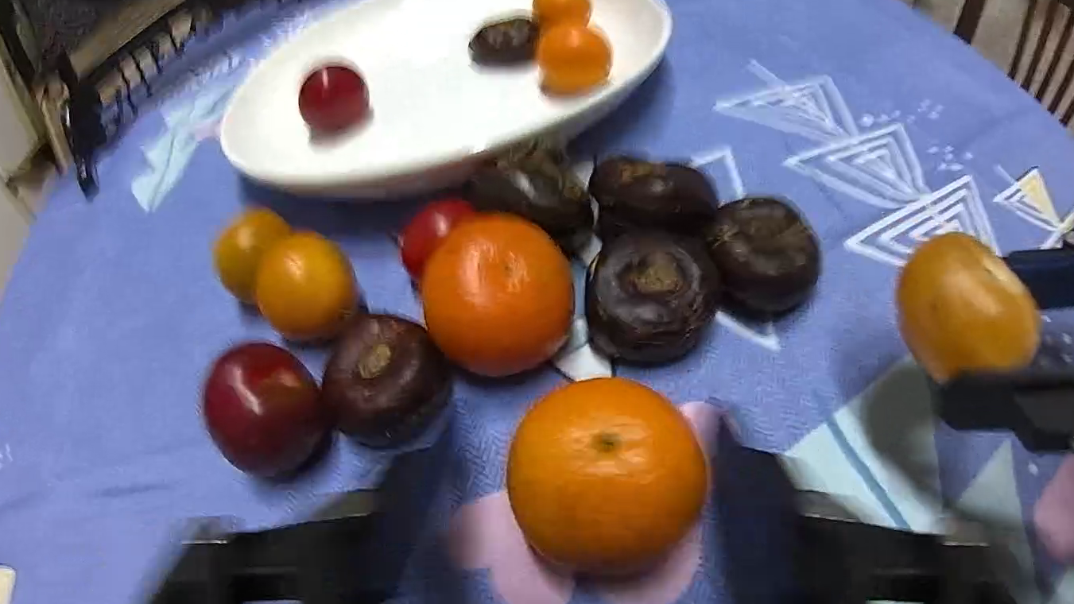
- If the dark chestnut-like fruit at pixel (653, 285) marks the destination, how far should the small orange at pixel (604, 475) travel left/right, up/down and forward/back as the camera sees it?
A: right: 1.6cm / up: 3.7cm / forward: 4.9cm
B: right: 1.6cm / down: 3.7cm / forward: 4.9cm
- A
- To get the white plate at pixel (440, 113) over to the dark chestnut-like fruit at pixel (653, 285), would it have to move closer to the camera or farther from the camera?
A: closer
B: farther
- A
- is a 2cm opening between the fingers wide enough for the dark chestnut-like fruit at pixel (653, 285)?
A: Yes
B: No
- B
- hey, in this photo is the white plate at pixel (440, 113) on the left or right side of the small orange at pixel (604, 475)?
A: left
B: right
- A
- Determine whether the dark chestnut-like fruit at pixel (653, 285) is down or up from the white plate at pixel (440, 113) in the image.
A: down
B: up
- A
